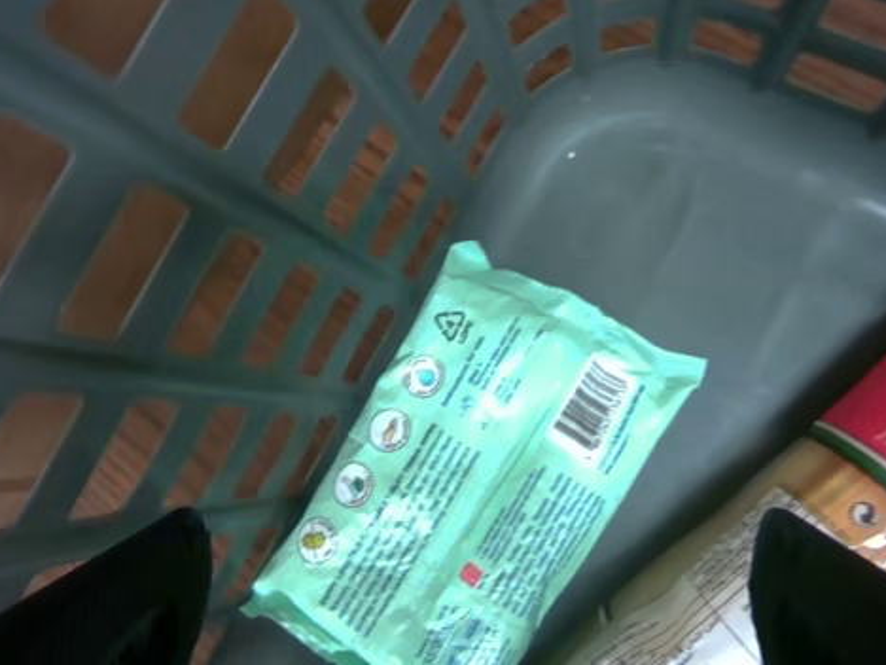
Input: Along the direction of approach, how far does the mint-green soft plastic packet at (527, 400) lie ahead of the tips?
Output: 3.1in
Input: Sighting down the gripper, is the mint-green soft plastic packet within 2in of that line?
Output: yes
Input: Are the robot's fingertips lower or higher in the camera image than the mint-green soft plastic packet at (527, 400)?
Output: lower
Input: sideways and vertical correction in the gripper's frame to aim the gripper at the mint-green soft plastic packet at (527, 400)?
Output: 0.6in right, 1.0in down
